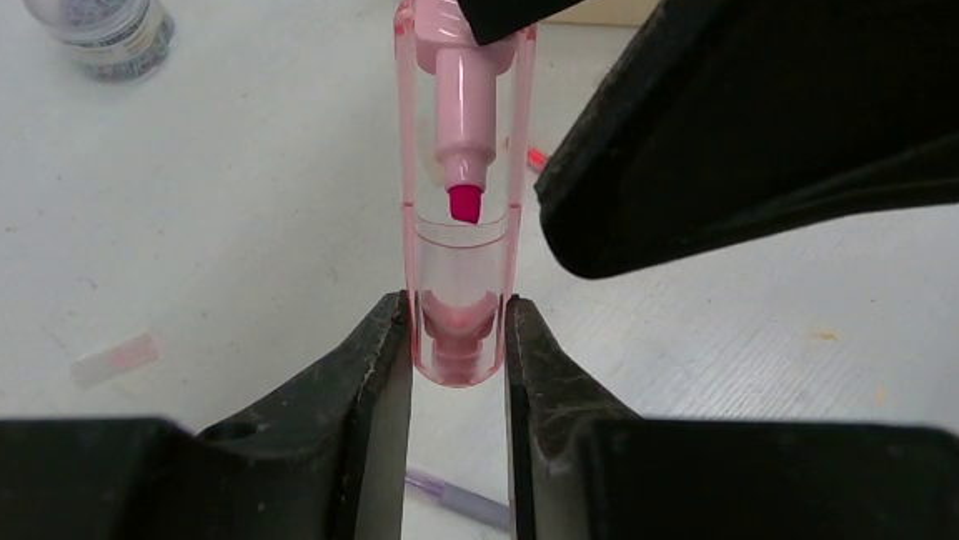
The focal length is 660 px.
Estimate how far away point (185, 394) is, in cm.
32.8
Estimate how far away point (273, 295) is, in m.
0.342
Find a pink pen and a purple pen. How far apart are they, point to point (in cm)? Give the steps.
Pink pen: pixel (462, 90), depth ≈ 11.8 cm
Purple pen: pixel (455, 499), depth ≈ 31.1 cm
Gap in the image plane ≈ 15.1 cm
Depth gap = 31.1 - 11.8 = 19.3 cm
Straight-line distance = √(gap in the image plane² + depth gap²) = √(15.1² + 19.3²) = 24.5 cm
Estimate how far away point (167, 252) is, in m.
0.349
